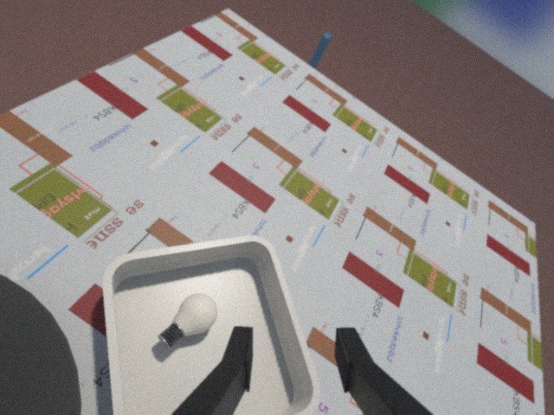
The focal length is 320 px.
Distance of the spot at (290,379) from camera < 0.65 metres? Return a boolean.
True
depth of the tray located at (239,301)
0.279 metres.
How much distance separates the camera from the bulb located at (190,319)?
0.233 metres.
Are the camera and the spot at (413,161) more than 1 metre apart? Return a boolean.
False
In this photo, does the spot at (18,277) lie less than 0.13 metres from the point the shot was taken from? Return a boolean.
False
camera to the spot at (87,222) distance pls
0.271 metres.
